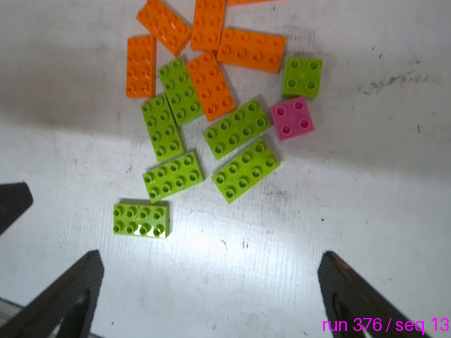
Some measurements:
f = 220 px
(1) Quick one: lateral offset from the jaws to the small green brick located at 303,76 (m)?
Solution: 0.089 to the right
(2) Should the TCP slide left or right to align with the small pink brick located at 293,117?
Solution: right
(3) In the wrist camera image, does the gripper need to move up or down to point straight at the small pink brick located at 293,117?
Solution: up
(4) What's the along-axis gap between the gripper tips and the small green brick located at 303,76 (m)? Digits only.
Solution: 0.150
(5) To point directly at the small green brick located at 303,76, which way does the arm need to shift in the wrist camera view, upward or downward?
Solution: up
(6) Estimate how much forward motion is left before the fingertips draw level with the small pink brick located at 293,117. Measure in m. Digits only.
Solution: 0.134
